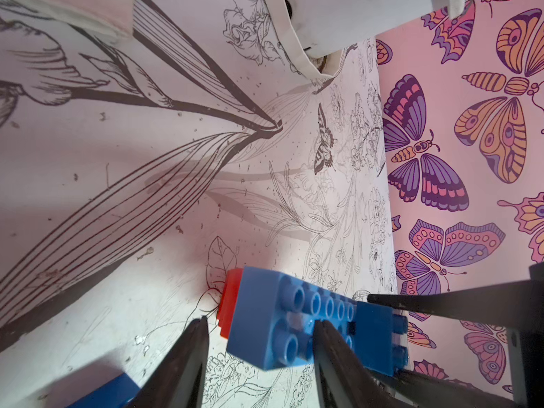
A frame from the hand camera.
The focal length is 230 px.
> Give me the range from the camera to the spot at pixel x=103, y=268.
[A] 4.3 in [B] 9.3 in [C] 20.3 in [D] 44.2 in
[A]
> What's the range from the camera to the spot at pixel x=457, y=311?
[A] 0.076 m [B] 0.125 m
[B]
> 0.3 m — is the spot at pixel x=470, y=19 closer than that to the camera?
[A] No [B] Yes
[A]
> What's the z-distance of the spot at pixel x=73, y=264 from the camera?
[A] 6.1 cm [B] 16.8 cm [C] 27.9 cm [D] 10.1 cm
[D]
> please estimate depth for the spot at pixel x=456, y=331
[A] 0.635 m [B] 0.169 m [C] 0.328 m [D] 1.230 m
[A]
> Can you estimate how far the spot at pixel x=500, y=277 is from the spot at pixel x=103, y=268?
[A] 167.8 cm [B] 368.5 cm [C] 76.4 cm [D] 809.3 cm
[C]
